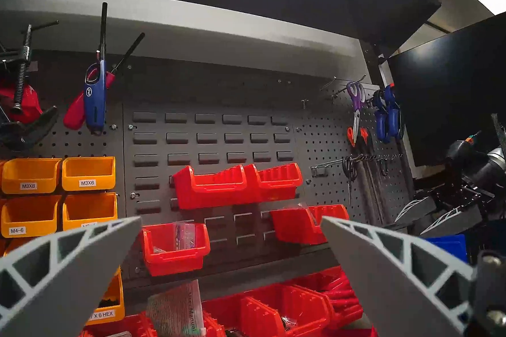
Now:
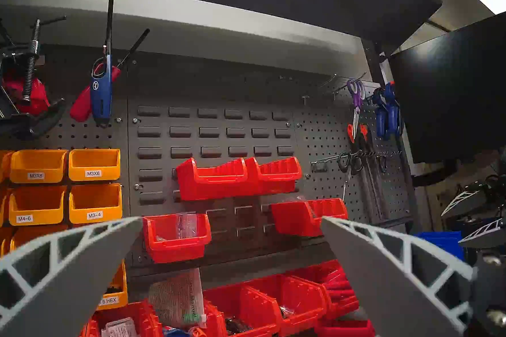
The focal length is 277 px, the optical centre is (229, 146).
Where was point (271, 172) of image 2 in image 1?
[271, 178]
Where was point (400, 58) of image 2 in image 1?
[399, 60]
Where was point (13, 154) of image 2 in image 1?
[5, 163]
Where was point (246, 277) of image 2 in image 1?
[246, 287]
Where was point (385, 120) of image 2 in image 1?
[386, 122]
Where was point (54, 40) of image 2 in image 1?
[48, 46]
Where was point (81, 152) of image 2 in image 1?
[75, 160]
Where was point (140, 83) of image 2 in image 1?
[135, 88]
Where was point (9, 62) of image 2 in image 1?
[0, 69]
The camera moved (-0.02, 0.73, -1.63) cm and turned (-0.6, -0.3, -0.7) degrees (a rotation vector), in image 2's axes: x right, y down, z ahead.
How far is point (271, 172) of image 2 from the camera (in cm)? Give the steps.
Match in image 1: (271, 178)
Lens distortion: small
Without the rotation = (271, 178) rotated by (0.6, 0.3, 0.7) degrees = (272, 176)
Shift in y = 176 - 172 = 4 px, too small to triangulate
Depth by eye ~ 64.8 cm
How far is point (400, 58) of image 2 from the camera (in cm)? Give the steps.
Match in image 1: (399, 60)
Lens distortion: too large to triangulate
Depth by eye ~ 82.4 cm
